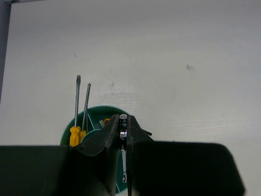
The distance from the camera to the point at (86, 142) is 8 centimetres.
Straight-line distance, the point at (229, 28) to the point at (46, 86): 49 centimetres.
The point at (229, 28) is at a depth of 41 centimetres.
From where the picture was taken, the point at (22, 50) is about 43 centimetres away.
